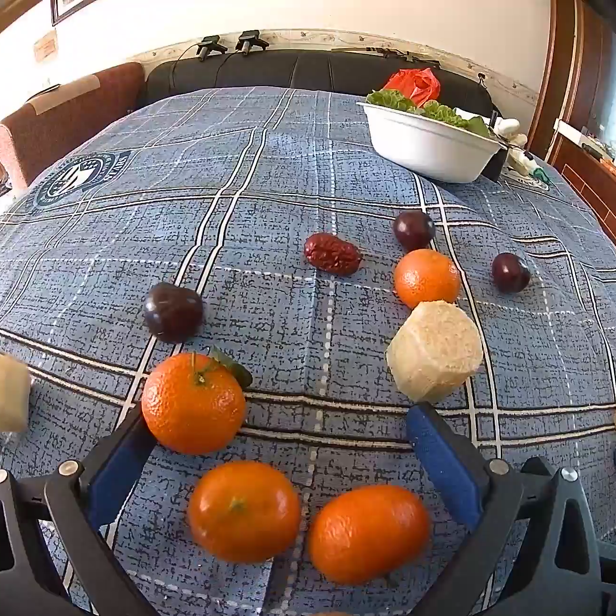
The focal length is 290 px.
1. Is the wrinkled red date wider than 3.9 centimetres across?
No.
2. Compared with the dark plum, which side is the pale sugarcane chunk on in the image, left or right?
Right.
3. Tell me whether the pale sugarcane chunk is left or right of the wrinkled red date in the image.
Right.
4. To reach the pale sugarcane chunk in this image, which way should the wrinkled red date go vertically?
Down.
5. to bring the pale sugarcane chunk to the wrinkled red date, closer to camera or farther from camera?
Farther.
